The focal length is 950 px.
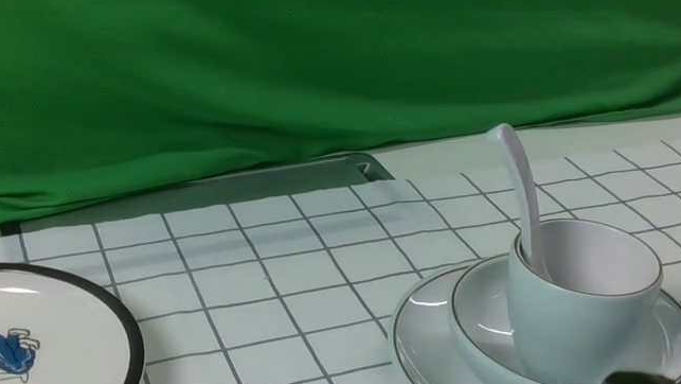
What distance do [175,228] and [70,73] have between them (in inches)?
5.07

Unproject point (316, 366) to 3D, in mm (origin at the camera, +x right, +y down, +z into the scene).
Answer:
(-14, 99, 539)

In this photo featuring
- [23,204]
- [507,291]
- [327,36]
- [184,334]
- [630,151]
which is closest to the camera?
[507,291]

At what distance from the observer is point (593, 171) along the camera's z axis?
77.6cm

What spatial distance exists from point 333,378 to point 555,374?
120mm

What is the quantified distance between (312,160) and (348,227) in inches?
4.01

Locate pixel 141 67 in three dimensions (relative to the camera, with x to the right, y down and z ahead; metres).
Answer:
(-0.140, -0.088, 0.671)

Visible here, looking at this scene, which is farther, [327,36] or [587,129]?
[587,129]

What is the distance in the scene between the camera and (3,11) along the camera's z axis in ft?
2.035

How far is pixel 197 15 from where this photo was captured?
2.223 ft

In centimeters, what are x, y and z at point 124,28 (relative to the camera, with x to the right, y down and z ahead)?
(-14.9, -11.3, 65.6)

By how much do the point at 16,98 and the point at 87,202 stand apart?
0.282 feet

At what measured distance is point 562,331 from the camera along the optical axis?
0.479m

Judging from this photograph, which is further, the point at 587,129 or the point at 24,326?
the point at 587,129

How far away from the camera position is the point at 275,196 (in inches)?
27.69

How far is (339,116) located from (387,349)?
9.85 inches

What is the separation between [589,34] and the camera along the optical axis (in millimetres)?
834

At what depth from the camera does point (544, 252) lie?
0.514 m

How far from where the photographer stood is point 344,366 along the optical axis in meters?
0.541

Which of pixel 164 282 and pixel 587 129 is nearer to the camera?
pixel 164 282

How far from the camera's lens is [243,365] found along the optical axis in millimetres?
535

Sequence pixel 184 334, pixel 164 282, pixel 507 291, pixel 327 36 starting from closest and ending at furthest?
pixel 507 291 → pixel 184 334 → pixel 164 282 → pixel 327 36

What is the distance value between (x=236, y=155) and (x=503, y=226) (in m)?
0.205
